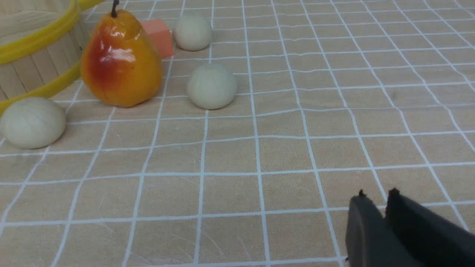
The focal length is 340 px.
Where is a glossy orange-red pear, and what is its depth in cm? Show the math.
Pixel: (120, 61)
Edges: (91, 91), (147, 34)
Size in pixels = √((147 - 91)² + (91 - 34)²) = 80 px
Real size ≈ 8.0 cm
Depth = focal length × real size / size in pixels = 340 × 8.0 / 80 = 34.0 cm
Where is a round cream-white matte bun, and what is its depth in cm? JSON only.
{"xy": [211, 86], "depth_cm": 33.5}
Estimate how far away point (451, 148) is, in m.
0.301
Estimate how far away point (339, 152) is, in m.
0.300
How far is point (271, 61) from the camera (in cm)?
42.4
